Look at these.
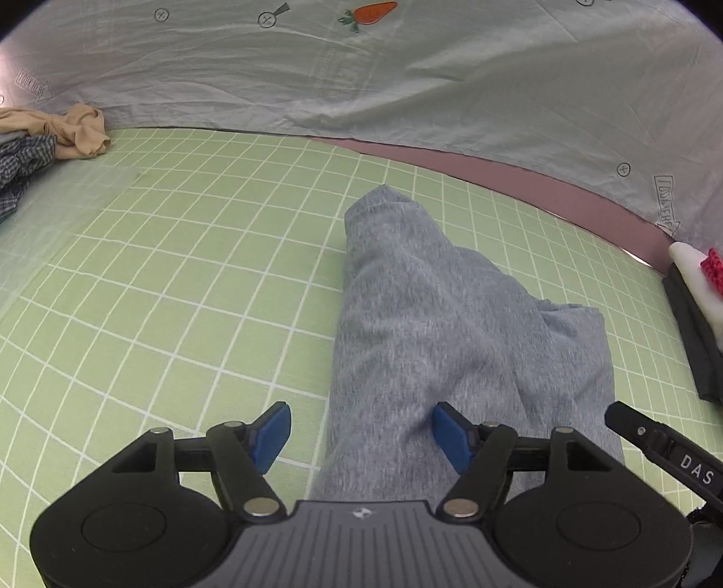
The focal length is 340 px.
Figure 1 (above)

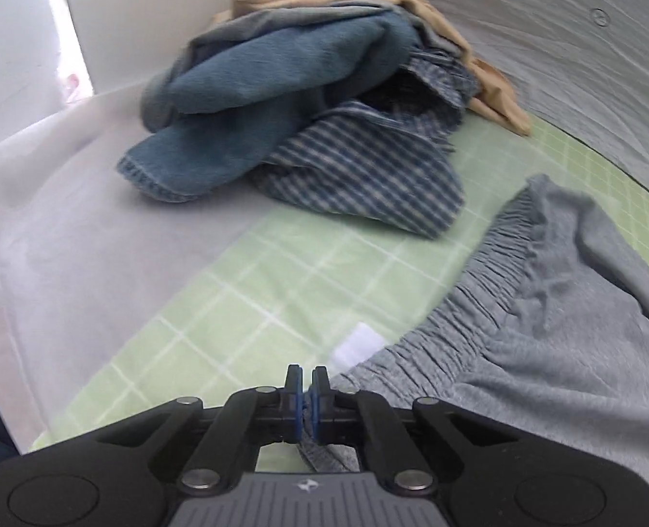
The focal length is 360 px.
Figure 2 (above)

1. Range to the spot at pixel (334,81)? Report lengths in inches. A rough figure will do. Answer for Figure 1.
~14 inches
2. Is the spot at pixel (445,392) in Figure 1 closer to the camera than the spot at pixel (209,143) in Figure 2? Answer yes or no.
yes
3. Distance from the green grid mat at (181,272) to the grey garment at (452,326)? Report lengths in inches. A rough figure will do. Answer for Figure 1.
~9 inches
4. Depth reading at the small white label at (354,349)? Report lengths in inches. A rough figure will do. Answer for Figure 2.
~8 inches
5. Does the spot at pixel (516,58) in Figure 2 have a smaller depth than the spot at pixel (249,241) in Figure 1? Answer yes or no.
no
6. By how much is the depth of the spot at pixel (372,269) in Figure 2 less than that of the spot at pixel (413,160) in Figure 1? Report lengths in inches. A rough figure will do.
7 inches
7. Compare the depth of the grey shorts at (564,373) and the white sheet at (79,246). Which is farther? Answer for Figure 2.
the white sheet
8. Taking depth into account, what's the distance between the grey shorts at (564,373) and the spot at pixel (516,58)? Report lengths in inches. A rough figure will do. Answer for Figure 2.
~20 inches
